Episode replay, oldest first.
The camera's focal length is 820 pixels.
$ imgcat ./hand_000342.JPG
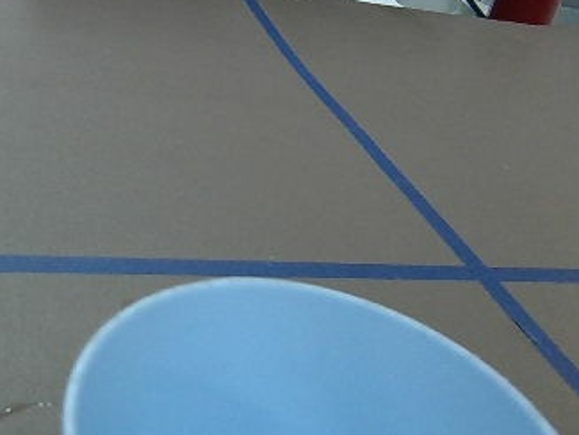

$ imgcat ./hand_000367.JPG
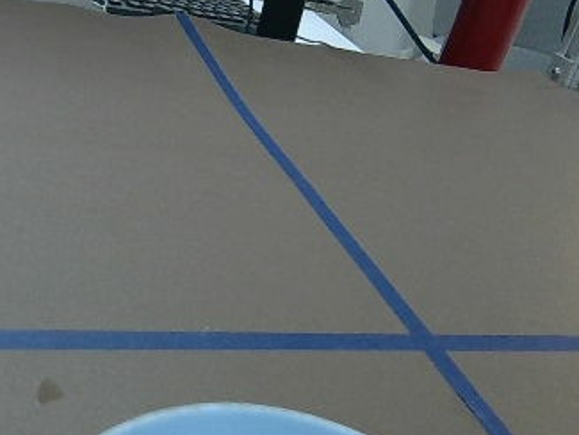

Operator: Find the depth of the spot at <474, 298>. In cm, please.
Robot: 37.9 centimeters
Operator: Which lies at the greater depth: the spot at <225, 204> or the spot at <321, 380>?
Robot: the spot at <225, 204>
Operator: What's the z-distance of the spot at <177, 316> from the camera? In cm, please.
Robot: 29.9 centimeters
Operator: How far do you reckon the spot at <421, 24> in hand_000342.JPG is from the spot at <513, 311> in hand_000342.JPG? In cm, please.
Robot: 41.1 centimeters
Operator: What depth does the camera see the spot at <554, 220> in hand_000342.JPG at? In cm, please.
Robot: 41.9 centimeters
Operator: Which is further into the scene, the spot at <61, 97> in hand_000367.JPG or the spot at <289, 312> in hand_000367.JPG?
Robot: the spot at <61, 97> in hand_000367.JPG
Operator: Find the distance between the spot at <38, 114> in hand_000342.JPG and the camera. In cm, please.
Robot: 37.6 centimeters
